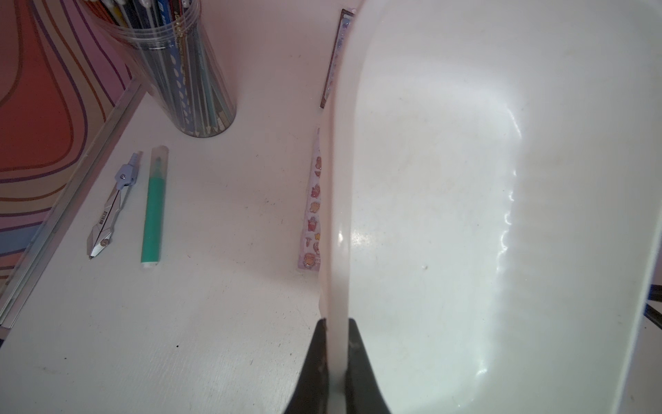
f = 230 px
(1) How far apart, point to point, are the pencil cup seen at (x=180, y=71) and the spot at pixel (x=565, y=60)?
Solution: roughly 28.6cm
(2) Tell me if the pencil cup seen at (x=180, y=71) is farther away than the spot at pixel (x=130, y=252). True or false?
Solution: false
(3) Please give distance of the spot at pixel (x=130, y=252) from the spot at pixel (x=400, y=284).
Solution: roughly 30.2cm
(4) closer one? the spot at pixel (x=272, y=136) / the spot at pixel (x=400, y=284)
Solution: the spot at pixel (x=400, y=284)
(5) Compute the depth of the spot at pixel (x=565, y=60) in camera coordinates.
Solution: roughly 11.9cm
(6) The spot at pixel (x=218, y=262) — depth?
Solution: roughly 27.9cm
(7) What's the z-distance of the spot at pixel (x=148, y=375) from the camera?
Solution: roughly 24.4cm
